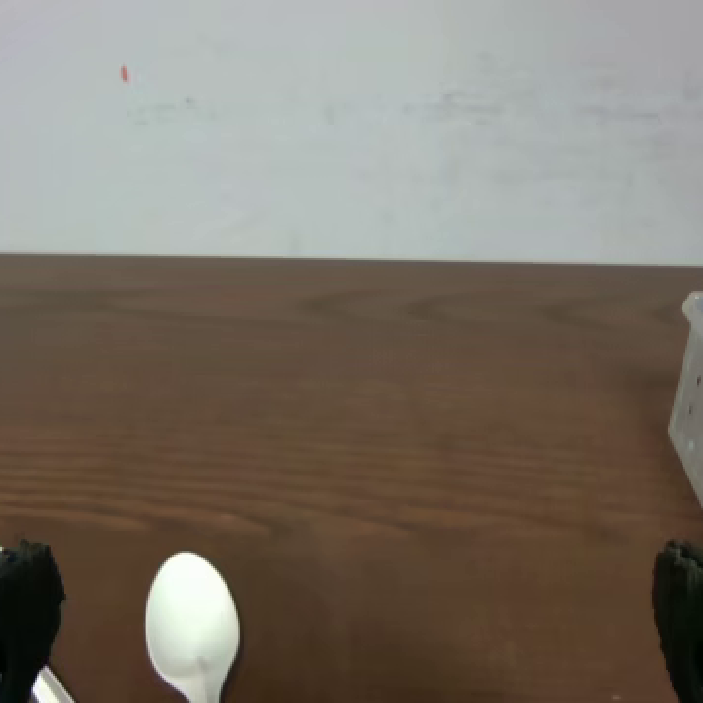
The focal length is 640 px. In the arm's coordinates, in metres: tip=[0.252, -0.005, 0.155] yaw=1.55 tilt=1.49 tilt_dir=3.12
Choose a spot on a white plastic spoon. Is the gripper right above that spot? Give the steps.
White plastic spoon: at (192, 608)
Going straight down, the gripper lands: below the picture
Error right in the picture ≈ -0.062 m
Error up in the picture ≈ 0.112 m
Picture right, in the arm's axes = (cos(yaw), sin(yaw)) = (cos(1.55), sin(1.55)) = (0.021, 1.000)
Picture up, in the arm's axes = (-sin(yaw), cos(yaw)) = (-1.000, 0.021)
Move = error right × picture right + error up × picture up = -0.062 × (0.021, 1.000) + 0.112 × (-1.000, 0.021) = (-0.113, -0.060) m
Goal = tip + move = (0.252, -0.005) + (-0.113, -0.060) = (0.139, -0.065) m
Length of the move = √((-0.113)² + (-0.060)²) = 0.128 m
Lined up (within 0.02 m)? 0.128 ≥ 0.02, so no
